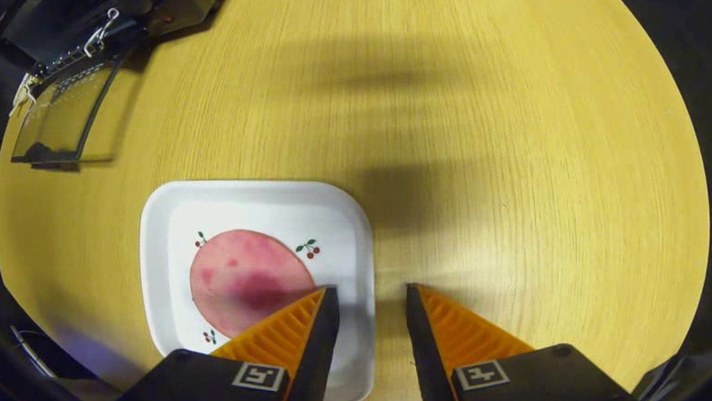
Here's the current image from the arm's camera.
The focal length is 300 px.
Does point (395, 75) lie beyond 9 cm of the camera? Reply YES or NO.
YES
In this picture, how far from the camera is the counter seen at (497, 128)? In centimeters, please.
16.8 cm
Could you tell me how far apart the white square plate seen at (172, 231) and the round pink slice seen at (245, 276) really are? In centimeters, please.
7.0 cm
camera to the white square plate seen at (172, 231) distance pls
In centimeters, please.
18.7 cm
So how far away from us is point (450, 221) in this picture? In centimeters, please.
16.4 cm
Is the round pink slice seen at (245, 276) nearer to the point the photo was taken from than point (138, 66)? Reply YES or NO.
YES
